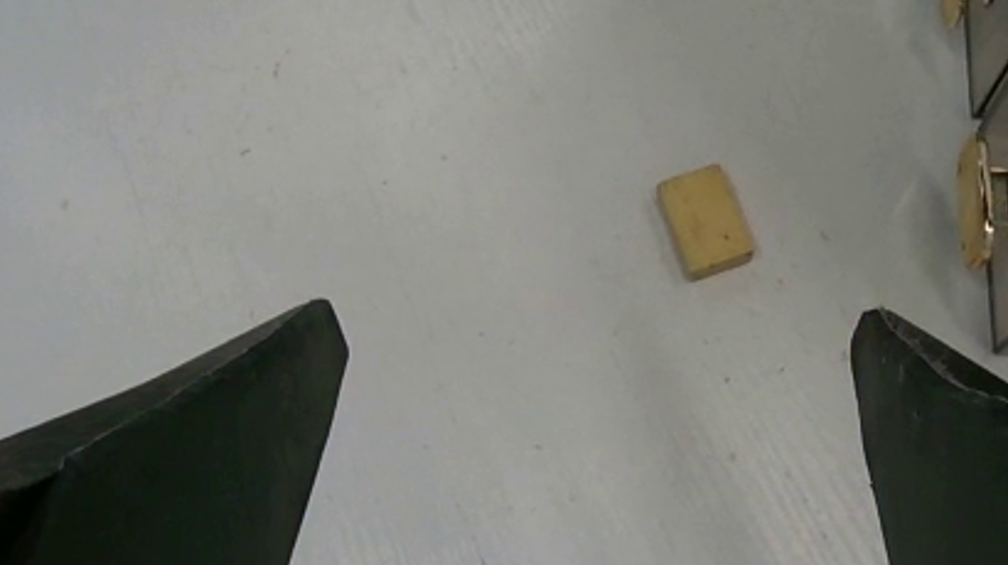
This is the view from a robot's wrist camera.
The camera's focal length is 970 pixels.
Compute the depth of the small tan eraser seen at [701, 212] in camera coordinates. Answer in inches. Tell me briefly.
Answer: Depth: 12.2 in.
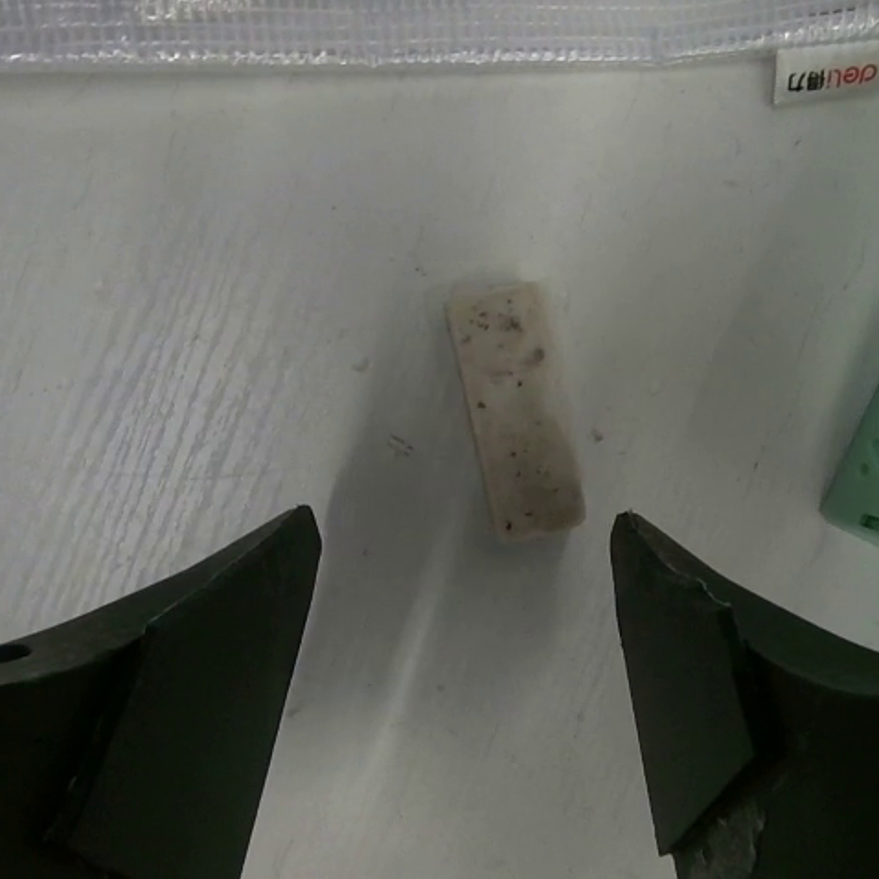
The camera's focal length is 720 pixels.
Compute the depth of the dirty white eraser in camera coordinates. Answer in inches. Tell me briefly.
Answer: Depth: 6.0 in.
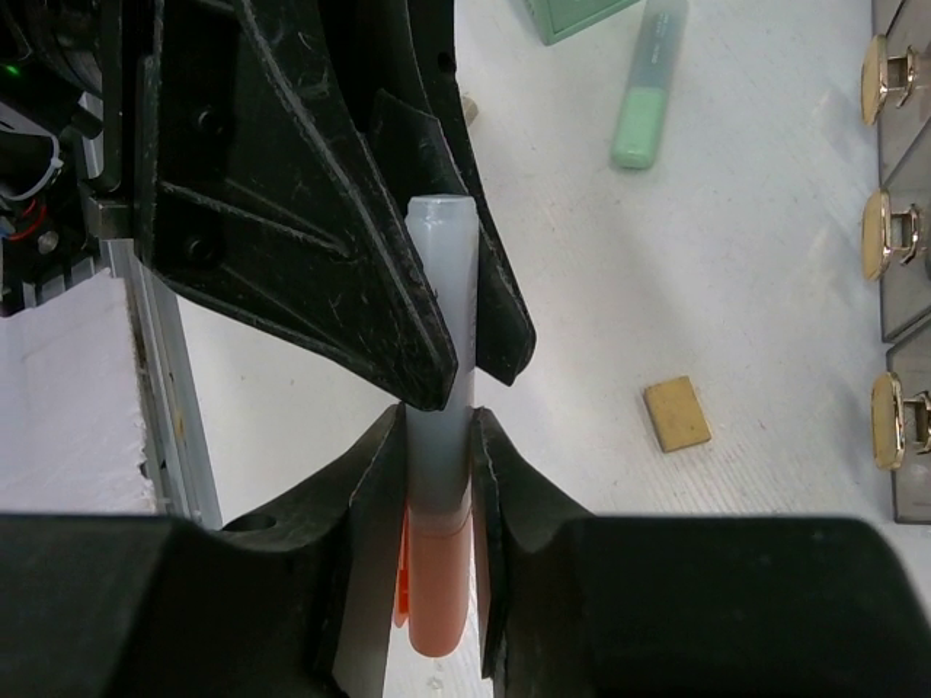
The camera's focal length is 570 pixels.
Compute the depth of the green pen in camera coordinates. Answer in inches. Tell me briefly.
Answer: Depth: 12.3 in.
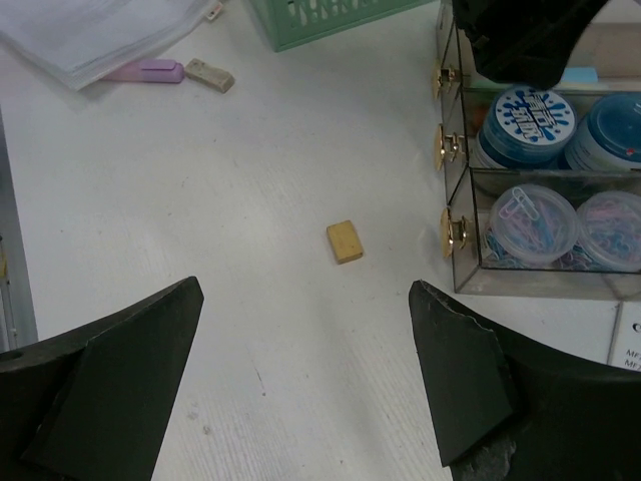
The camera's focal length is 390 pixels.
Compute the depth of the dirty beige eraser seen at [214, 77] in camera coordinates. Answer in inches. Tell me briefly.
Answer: Depth: 16.4 in.
